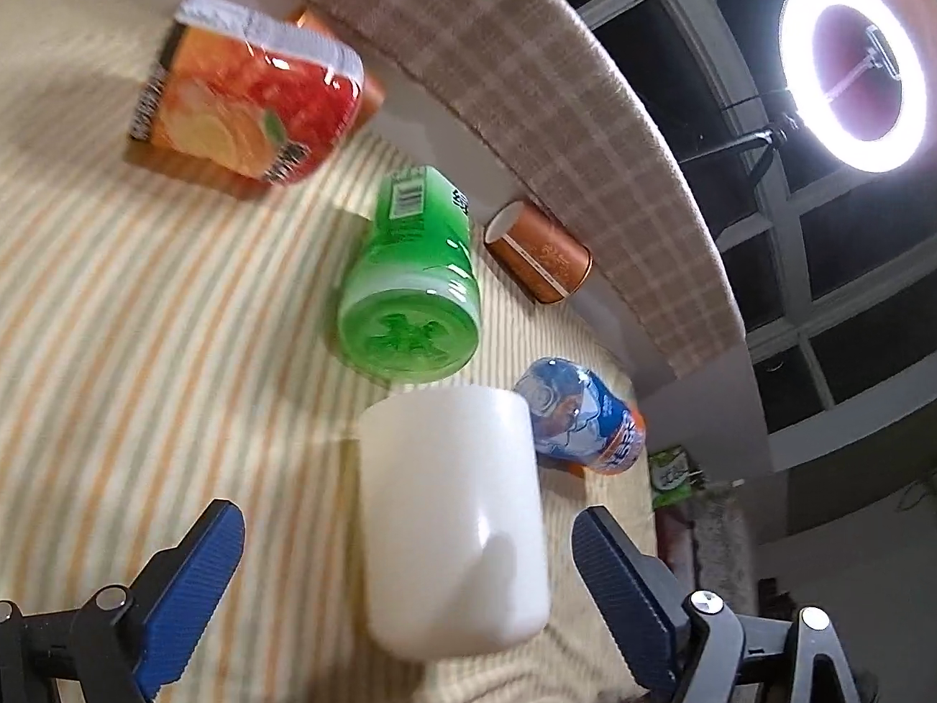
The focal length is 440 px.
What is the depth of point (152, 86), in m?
0.125
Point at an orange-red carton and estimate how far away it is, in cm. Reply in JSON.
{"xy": [252, 102], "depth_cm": 14.9}
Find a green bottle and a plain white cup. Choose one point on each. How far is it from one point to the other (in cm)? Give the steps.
Green bottle: pixel (413, 278), depth ≈ 17.8 cm
Plain white cup: pixel (453, 519), depth ≈ 14.0 cm
Offset in the image plane ≈ 8.9 cm
Depth offset = 17.8 - 14.0 = 3.8 cm
Straight-line distance = √(offset in the image plane² + depth offset²) = √(8.9² + 3.8²) = 9.7 cm
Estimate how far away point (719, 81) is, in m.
0.728
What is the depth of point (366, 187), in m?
0.284
